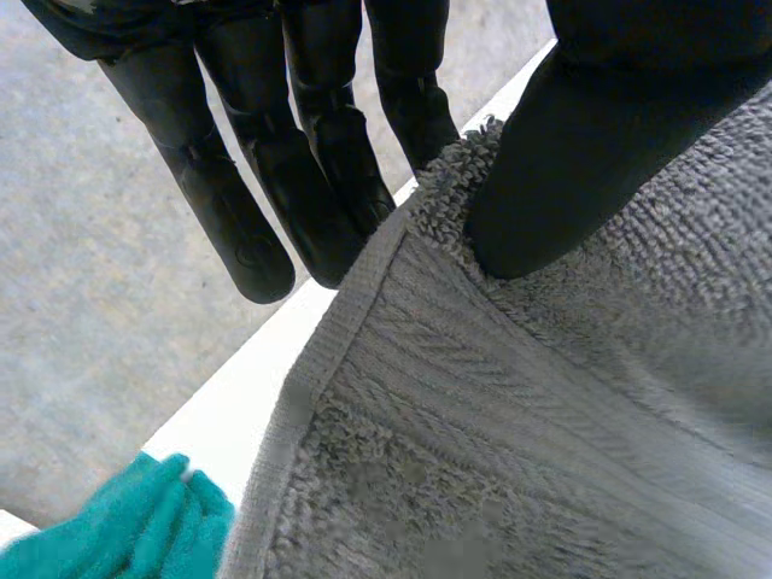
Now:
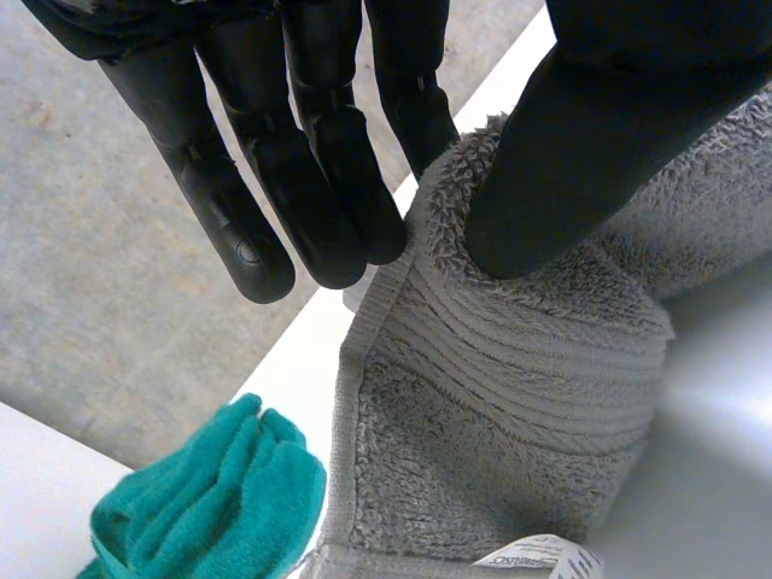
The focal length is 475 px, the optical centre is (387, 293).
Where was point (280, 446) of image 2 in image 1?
[207, 522]
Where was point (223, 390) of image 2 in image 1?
[141, 431]
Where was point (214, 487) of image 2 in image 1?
[126, 572]
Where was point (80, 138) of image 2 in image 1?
[11, 142]
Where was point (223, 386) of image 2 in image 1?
[141, 427]
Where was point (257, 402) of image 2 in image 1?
[184, 463]
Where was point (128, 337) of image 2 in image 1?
[36, 365]
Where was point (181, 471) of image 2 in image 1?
[87, 545]
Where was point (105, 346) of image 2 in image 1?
[6, 374]
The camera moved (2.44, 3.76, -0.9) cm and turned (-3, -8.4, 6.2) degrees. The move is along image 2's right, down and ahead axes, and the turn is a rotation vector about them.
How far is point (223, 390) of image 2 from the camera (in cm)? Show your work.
Match in image 1: (141, 431)
Lens distortion: small
With the camera's turn undone = (141, 431) rotated by (3, 8.4, -6.2) degrees = (240, 417)
Disparity in y = 417 − 390 = 27 px
Pixels from centre = 417 − 293 = 124 px
Depth = (focal length × move down − pixels from centre × move ahead) ÷ disparity = (475 × 3.76 − 124 × (-0.9)) ÷ 27 = (1786 − (-111.6)) ÷ 27 = 1897.6 ÷ 27 = 70.3 cm
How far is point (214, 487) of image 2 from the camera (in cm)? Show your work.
Match in image 1: (126, 572)
Lens distortion: small
With the camera's turn undone = (126, 572) rotated by (3, 8.4, -6.2) degrees = (243, 545)
Disparity in y = 545 − 487 = 58 px
Pixels from centre = 545 − 293 = 252 px
Depth = (focal length × move down − pixels from centre × move ahead) ÷ disparity = (475 × 3.76 − 252 × (-0.9)) ÷ 58 = (1786 − (-226.8)) ÷ 58 = 2012.8 ÷ 58 = 34.7 cm
